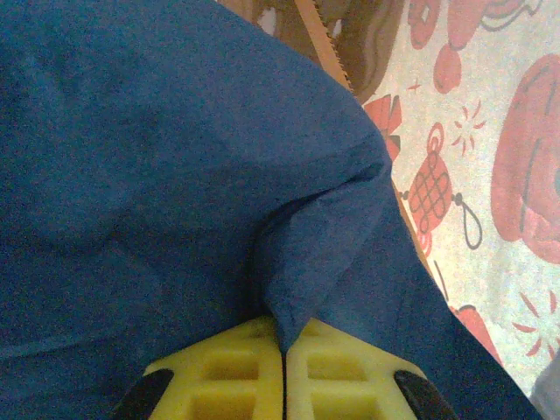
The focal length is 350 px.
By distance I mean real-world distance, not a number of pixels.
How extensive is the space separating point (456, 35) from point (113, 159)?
26.2 cm

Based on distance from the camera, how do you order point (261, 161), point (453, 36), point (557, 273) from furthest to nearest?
1. point (557, 273)
2. point (453, 36)
3. point (261, 161)

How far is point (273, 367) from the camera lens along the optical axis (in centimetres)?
6.5

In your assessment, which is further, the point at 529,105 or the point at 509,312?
the point at 509,312

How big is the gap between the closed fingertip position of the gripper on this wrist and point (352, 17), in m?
0.223

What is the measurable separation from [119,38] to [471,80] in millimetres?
261

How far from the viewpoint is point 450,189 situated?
0.287 meters

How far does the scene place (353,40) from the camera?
0.241 m

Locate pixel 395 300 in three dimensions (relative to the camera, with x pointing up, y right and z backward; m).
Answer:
(-0.029, 0.038, -0.110)

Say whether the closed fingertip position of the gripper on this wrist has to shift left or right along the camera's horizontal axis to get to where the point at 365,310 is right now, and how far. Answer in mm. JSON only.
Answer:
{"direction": "right", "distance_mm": 25}

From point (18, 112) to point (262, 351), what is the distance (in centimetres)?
6.7

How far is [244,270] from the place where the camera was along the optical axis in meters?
0.091

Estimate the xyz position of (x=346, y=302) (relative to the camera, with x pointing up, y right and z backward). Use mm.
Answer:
(-27, 20, -100)

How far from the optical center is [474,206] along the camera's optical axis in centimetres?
29.1

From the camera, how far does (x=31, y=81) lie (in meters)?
0.065

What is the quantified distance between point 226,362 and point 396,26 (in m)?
0.250

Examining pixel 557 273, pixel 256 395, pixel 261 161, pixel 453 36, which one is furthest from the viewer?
pixel 557 273

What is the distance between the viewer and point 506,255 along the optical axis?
1.007 ft

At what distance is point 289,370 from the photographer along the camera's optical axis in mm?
65

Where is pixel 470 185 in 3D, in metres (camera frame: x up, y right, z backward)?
(0.021, 0.160, -0.284)

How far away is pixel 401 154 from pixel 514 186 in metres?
0.100

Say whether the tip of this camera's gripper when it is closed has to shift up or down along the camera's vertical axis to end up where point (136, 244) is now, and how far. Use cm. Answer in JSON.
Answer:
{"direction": "up", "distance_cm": 2.6}

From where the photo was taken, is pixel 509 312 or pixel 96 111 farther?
pixel 509 312

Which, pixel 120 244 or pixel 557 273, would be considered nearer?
pixel 120 244

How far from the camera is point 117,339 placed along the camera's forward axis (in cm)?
7.6

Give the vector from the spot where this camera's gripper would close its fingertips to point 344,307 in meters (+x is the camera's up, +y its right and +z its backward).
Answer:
(0.005, 0.018, -0.005)
